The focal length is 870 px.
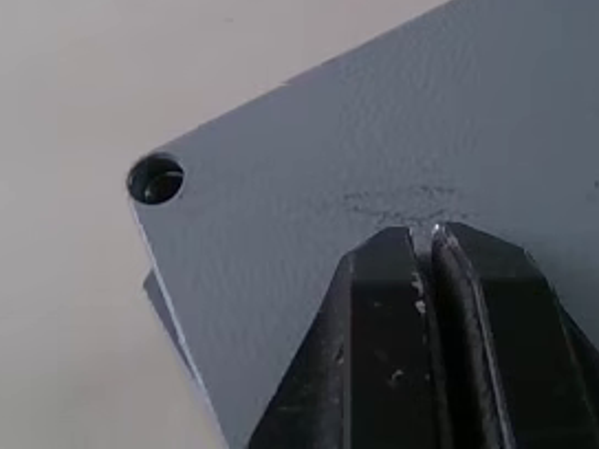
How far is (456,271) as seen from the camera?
0.09 metres

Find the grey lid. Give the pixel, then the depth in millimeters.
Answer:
(516,166), 108 millimeters

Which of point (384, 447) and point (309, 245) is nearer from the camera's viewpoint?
point (384, 447)

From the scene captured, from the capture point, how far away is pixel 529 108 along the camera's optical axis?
110 mm

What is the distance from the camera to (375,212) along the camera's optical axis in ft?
0.36

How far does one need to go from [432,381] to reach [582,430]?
0.039 ft

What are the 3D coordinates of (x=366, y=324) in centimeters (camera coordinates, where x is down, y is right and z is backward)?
(0.8, 0.6, -7.3)

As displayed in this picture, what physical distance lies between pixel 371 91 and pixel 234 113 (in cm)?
1.9

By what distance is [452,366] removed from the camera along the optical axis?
77mm

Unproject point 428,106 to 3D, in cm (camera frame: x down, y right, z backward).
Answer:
(-1.6, 1.7, -11.3)

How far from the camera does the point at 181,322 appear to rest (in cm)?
10.7

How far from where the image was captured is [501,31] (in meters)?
0.12

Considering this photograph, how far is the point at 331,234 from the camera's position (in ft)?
0.36

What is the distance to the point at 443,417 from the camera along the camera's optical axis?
0.07 meters

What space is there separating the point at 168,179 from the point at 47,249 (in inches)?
2.48

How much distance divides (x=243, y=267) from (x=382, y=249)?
23 mm
